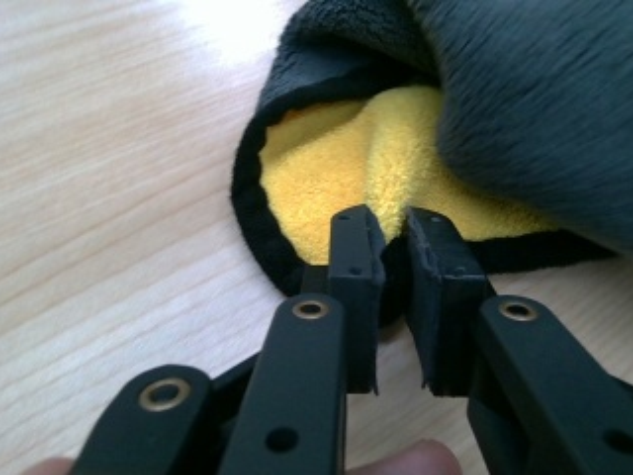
Tell which is farther away: the point at (x=10, y=214) or the cloth at (x=598, y=119).
Answer: the point at (x=10, y=214)
Calculate the distance from the point at (x=620, y=64) to the cloth at (x=598, y=119).
Answer: 0.4 inches
How far do you reckon the point at (x=161, y=270) is from the point at (x=38, y=418)?
Answer: 1.7 inches
Compute the depth of the point at (x=107, y=230) in camera coordinates.
Answer: 4.9 inches
Say which is more distant from the camera: the point at (x=430, y=117) or the point at (x=620, y=64).
Answer: the point at (x=430, y=117)
